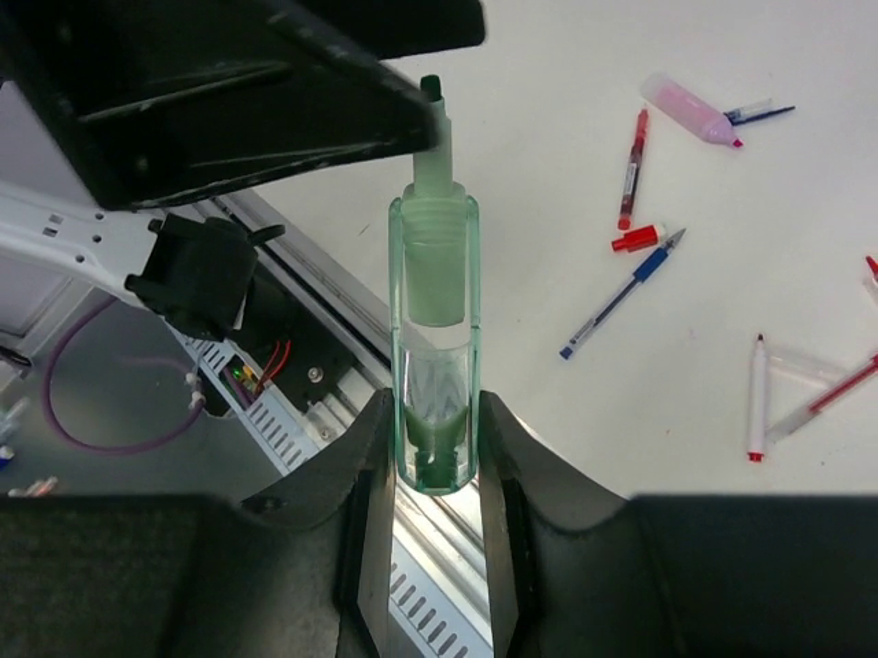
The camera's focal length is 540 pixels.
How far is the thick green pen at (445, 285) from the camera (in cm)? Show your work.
Real span ≈ 2.3 cm
Edge pixels: (390, 285), (479, 285)
Apparent span = 479 - 390 = 89 px
Distance from the camera = focal length * real span / apparent span = 540 * 2.3 / 89 = 14.0 cm
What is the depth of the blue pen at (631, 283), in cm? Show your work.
Real span ≈ 13.8 cm
Edge pixels: (561, 355), (685, 229)
Apparent span = sqrt((685 - 561)^2 + (355 - 229)^2) = 177 px
Distance from the camera = focal length * real span / apparent span = 540 * 13.8 / 177 = 42.1 cm
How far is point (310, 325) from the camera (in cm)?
49.9
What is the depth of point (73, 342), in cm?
62.0
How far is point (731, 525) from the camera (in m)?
0.033
